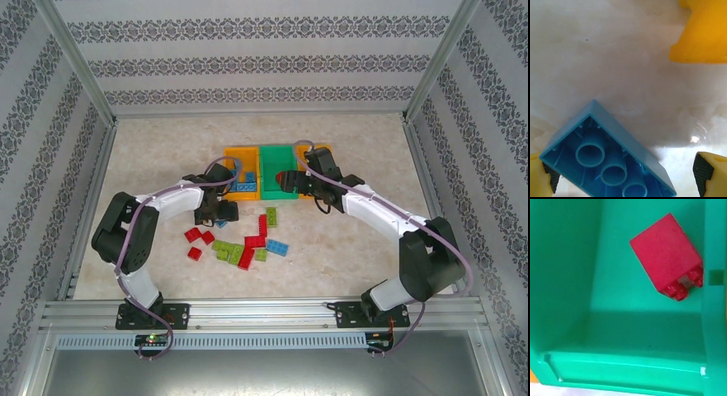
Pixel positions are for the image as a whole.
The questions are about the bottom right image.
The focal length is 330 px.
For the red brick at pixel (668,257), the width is 0.032 m.
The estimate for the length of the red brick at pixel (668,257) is 0.047 m.
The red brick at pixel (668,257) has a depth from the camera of 0.195 m.
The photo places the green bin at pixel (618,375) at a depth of 0.185 m.
